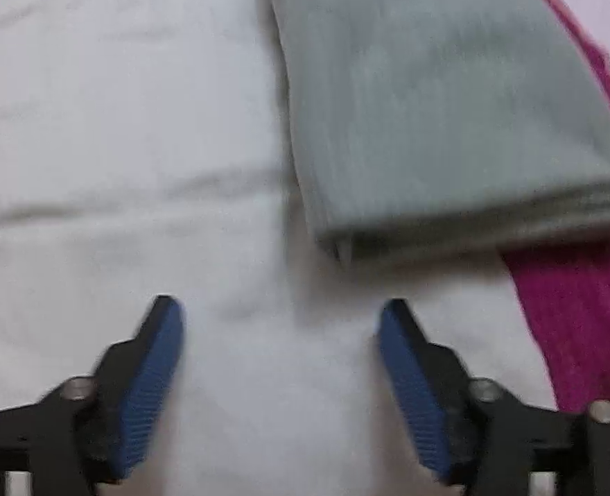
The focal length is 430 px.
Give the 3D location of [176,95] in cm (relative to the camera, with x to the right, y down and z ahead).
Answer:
(-5.6, -6.6, 17.1)

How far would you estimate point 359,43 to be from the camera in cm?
14.9

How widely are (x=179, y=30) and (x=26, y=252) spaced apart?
0.448 feet

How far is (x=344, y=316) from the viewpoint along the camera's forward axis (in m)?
0.136

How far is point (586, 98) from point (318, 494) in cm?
18.6

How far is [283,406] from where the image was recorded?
0.121m

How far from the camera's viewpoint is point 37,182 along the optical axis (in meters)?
0.143

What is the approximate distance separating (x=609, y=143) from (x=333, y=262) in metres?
0.130

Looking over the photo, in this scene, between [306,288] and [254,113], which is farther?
[254,113]

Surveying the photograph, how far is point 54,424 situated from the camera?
0.064 metres

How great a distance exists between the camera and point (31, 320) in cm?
12.1

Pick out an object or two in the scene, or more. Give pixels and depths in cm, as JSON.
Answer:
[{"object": "bedspread", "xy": [102, 139], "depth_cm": 15.6}, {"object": "grey pants", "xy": [434, 84], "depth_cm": 14.4}]

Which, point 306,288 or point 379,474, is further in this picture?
point 306,288

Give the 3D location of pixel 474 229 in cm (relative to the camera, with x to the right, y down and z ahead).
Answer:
(5.4, -0.5, 12.8)

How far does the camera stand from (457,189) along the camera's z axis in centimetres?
11.9

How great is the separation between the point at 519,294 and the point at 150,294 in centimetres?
13.1

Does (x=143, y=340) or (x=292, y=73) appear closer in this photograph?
(x=143, y=340)

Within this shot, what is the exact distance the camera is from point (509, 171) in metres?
0.125
